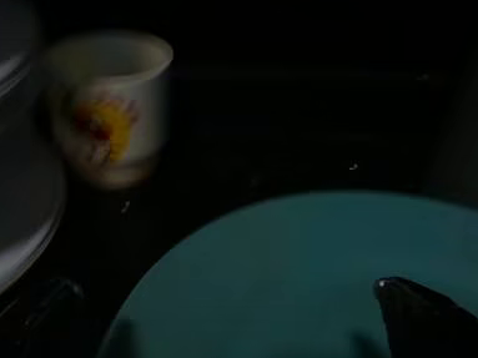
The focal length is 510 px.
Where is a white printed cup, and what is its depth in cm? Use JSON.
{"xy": [107, 89], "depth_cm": 30.7}
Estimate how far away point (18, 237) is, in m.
0.295
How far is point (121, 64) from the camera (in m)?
0.351
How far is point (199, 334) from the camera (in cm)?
15.8
